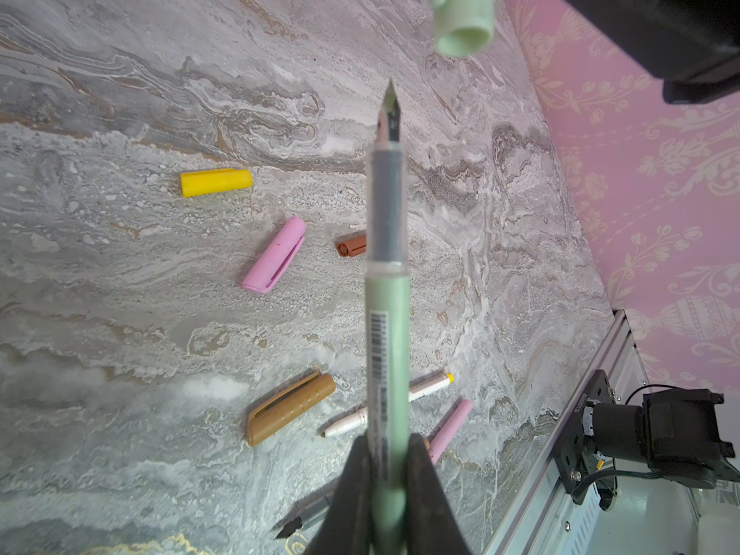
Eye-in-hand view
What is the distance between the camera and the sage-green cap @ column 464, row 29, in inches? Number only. 2.5
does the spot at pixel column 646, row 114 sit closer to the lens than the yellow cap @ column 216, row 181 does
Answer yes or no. no
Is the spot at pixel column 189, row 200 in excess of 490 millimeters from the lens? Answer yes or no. no
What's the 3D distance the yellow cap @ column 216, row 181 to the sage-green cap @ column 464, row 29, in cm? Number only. 17.8
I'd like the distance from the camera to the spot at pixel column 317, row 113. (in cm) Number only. 26.5
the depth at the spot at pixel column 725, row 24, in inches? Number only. 2.7
